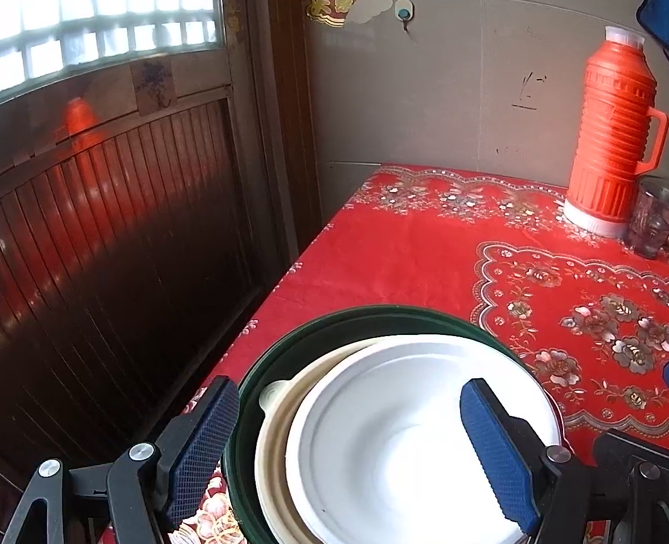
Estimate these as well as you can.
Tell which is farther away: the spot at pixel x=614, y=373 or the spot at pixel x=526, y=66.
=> the spot at pixel x=526, y=66
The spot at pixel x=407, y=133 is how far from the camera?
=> ~702 millimetres
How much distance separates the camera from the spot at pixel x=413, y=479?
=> ~169 millimetres
